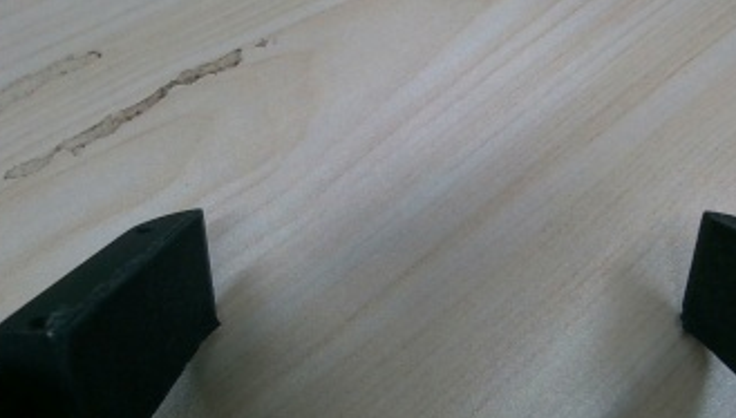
The distance between the camera and pixel (309,271) comes out to 0.106 m.
The depth of pixel (309,19) minus the depth of pixel (661,186) comes out to 0.028 m.
The distance between the lens and pixel (39,204) is 0.117 m.
Measured from the camera, pixel (564,39) is 0.128 m away.
The camera is separated from pixel (204,285) by 0.087 m.
The depth at pixel (410,231) is 0.108 m.
